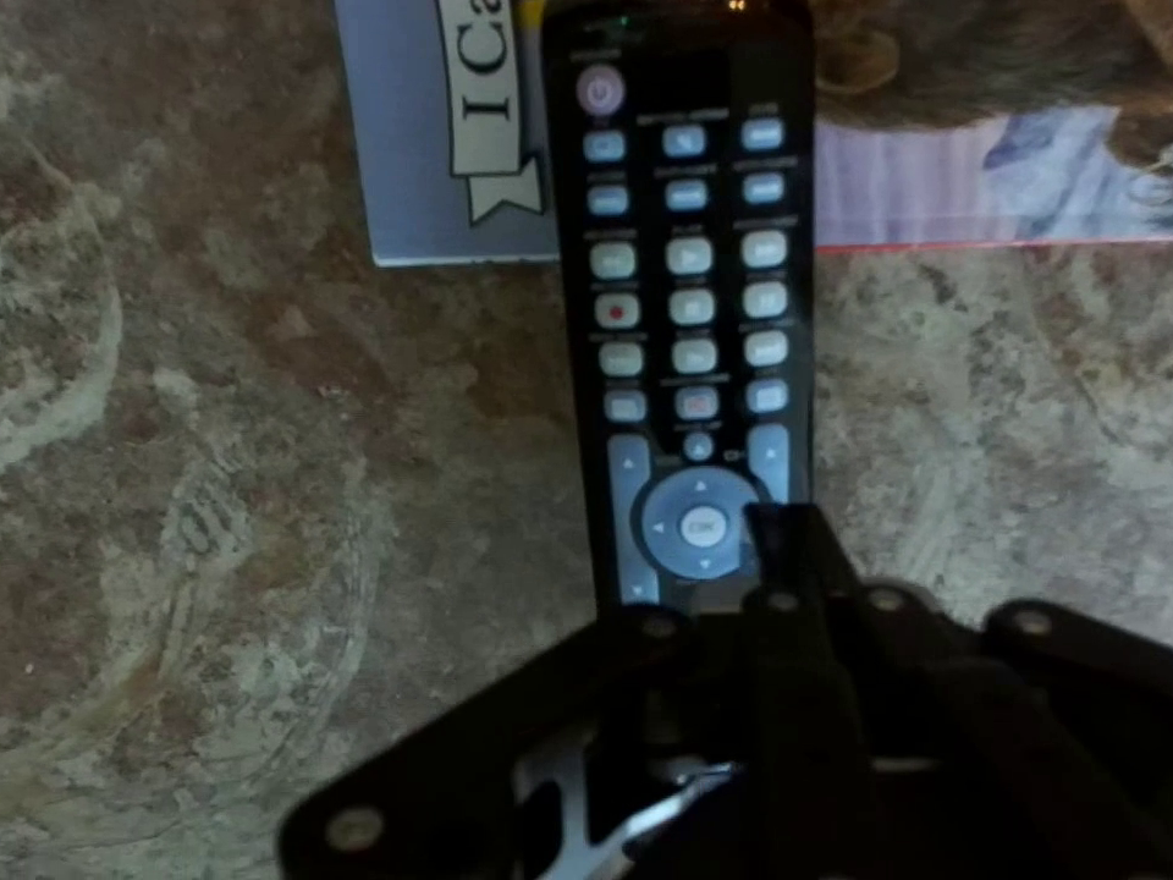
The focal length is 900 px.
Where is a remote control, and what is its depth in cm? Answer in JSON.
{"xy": [678, 75], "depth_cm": 14.0}
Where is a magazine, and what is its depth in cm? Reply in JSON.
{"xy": [1031, 175], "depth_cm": 18.3}
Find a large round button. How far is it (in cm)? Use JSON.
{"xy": [695, 502], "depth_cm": 16.6}
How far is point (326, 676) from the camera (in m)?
0.232
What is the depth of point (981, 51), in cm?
17.4
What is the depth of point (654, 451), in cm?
16.3
